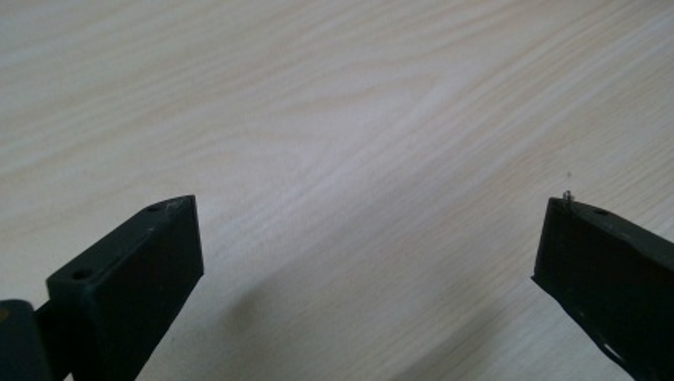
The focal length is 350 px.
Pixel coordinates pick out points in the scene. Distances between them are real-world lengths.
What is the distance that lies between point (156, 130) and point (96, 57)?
63mm

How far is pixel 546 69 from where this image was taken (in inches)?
6.29

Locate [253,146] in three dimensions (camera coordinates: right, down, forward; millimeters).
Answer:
(-34, -18, 142)

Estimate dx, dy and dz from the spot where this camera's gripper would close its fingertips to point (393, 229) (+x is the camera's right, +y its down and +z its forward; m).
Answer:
(0.011, 0.006, 0.011)

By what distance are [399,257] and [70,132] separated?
0.483ft

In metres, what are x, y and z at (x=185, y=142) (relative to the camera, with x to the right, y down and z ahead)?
(-0.063, -0.020, 0.144)

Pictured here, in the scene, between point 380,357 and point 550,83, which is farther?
point 550,83

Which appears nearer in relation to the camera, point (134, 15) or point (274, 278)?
point (274, 278)

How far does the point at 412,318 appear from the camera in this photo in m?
0.11

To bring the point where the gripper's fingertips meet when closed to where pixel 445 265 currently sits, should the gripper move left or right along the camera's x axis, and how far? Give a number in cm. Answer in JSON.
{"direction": "right", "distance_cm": 2.8}

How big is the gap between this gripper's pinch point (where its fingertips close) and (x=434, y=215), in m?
0.03

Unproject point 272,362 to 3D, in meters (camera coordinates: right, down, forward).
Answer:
(-0.020, 0.052, 0.104)

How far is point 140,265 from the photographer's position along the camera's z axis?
0.07m

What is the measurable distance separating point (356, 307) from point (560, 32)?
0.17 m

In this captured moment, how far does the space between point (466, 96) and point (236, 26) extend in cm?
12.1

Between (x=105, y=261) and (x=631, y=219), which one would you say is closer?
(x=105, y=261)

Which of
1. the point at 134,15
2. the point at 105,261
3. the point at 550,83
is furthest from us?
the point at 134,15

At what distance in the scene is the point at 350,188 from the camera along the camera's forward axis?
13.2 cm

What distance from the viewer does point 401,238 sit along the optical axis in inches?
4.83

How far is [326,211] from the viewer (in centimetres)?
12.8

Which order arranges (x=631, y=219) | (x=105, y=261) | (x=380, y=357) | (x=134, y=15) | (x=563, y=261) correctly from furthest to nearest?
(x=134, y=15) → (x=631, y=219) → (x=380, y=357) → (x=563, y=261) → (x=105, y=261)

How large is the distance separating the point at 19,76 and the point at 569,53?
263 mm

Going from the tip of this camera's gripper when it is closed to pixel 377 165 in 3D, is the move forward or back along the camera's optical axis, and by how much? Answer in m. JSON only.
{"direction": "forward", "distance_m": 0.023}

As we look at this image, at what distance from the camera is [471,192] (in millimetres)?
131

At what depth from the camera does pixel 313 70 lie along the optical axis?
0.16 metres

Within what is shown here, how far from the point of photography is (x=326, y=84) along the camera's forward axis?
158 mm

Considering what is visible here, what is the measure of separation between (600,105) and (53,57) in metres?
0.26
